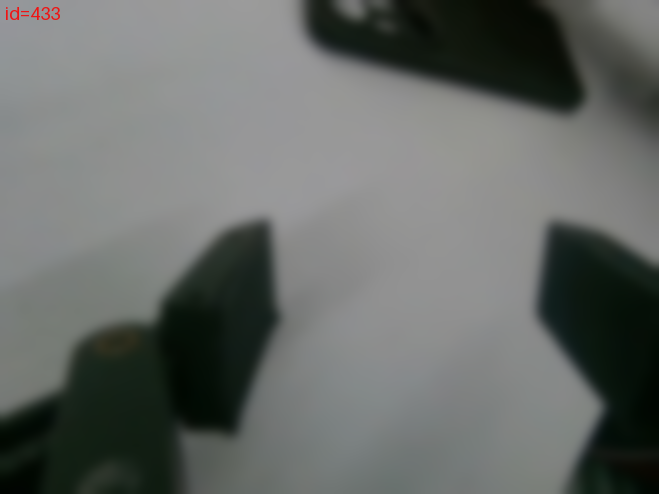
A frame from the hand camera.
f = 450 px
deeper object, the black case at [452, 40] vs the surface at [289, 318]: the black case at [452, 40]
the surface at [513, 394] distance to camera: 16.0 centimetres
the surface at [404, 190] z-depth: 18.0 centimetres
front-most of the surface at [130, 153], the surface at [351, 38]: the surface at [130, 153]
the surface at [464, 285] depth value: 17.2 centimetres
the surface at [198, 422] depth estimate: 7.3 centimetres
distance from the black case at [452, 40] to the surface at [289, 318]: 16.1 centimetres
